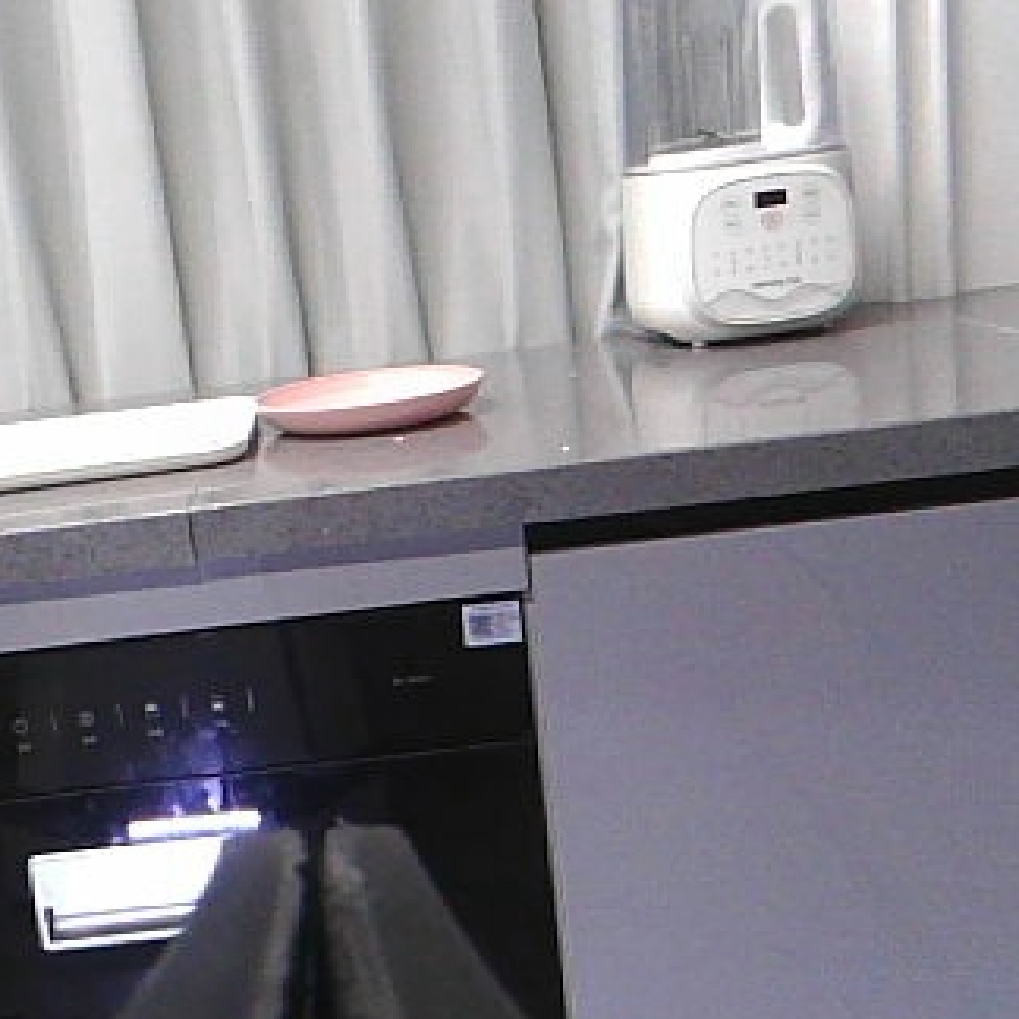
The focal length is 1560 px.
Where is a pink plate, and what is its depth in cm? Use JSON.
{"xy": [363, 400], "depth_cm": 135.4}
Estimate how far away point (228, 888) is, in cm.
10.6
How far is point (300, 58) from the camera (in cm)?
163.4
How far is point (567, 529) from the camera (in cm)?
108.1
